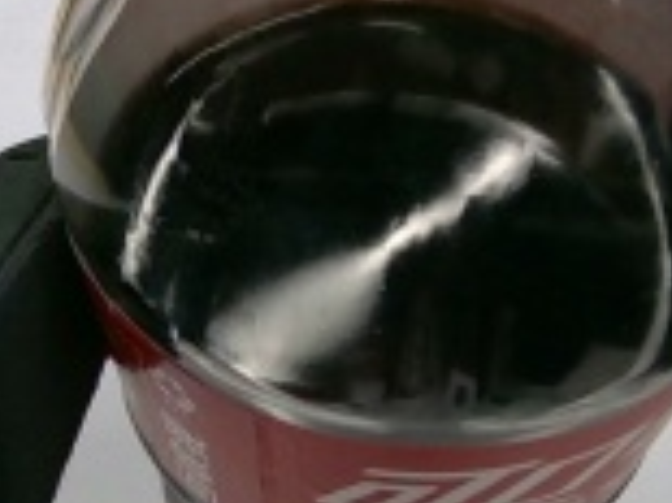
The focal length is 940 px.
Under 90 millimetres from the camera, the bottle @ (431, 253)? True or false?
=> true
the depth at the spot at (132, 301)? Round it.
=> 7 centimetres
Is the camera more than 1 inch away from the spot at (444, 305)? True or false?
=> true
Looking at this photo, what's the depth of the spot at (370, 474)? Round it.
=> 7 centimetres
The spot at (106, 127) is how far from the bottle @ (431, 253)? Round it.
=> 3 centimetres
